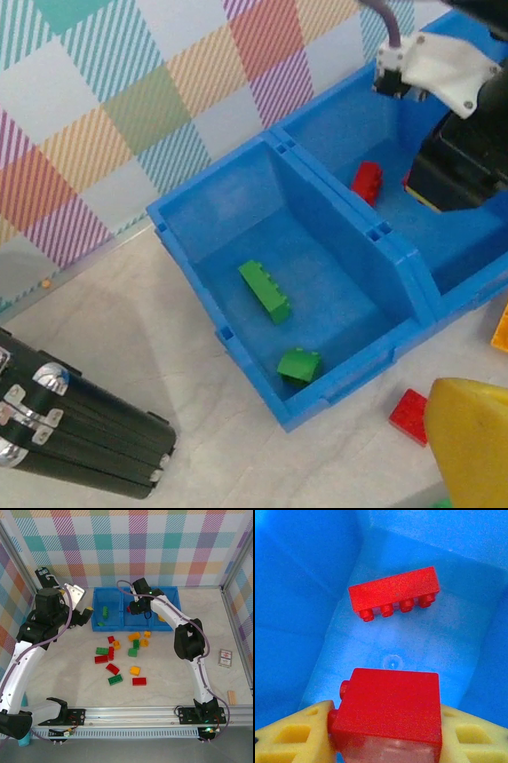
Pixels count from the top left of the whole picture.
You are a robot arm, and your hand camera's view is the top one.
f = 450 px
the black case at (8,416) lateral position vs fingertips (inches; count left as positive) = 4
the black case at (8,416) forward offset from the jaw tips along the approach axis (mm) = 120
